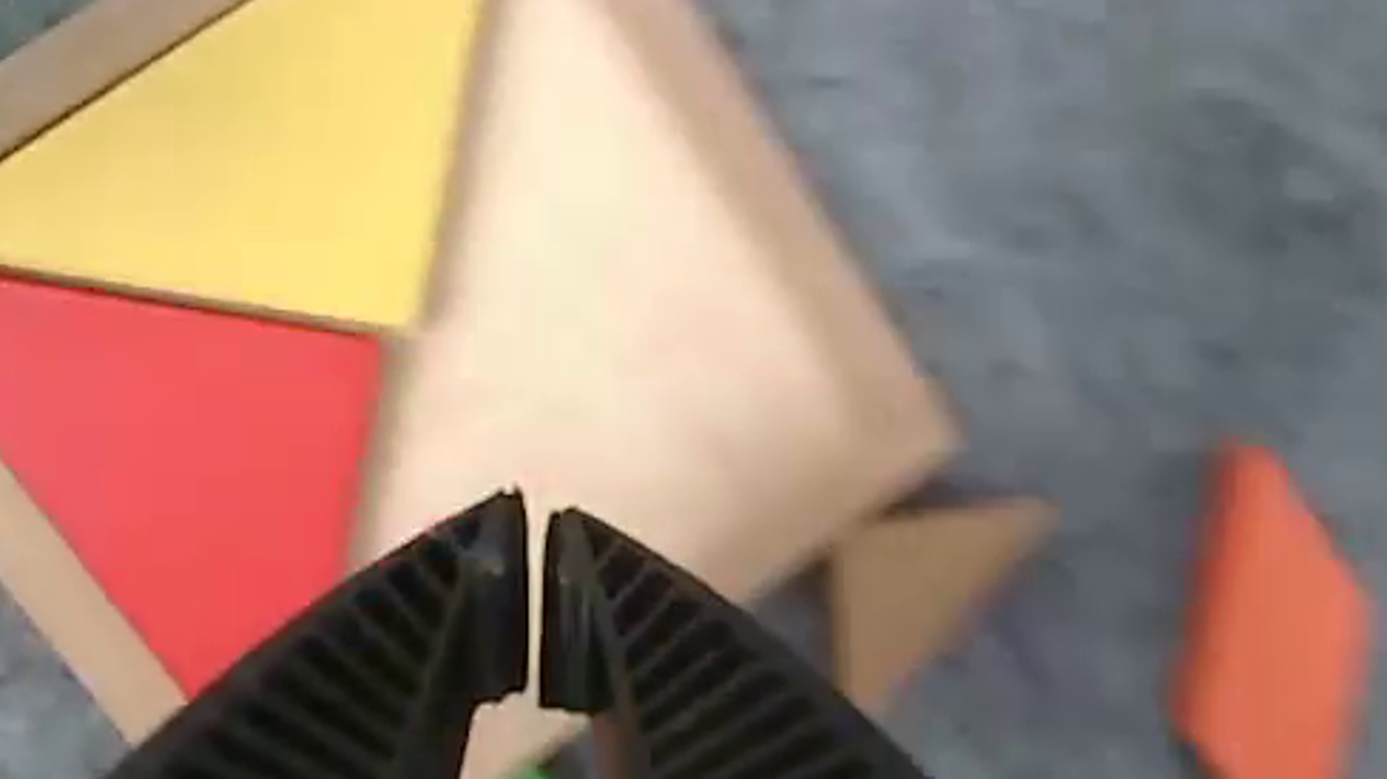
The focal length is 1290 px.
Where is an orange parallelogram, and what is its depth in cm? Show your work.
Pixel: (1269, 655)
Edge pixels: (1186, 644), (1364, 679)
Span in pixels = sqrt((1364 - 1186)^2 + (679 - 644)^2) = 181 px
True span ≈ 3.0 cm
Distance = focal length * true span / span in pixels = 1290 * 3.0 / 181 = 21.4 cm
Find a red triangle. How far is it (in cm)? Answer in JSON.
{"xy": [126, 433], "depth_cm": 17.5}
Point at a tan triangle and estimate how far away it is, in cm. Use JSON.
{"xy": [927, 572], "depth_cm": 19.7}
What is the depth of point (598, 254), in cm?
19.3
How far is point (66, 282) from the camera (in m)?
0.177
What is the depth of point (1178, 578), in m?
0.214
